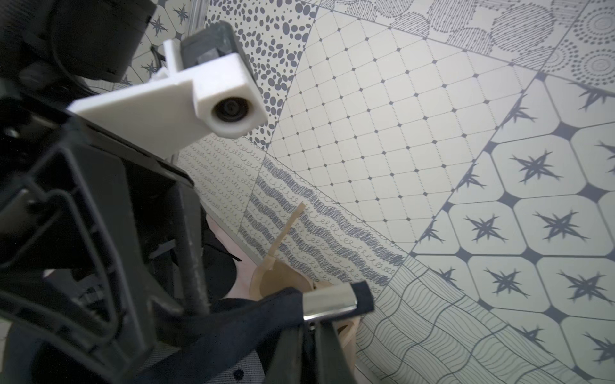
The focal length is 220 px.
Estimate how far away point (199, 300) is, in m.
0.107
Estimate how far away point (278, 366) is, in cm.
6.3
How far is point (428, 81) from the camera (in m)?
0.387
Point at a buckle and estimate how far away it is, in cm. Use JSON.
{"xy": [329, 303], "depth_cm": 7.5}
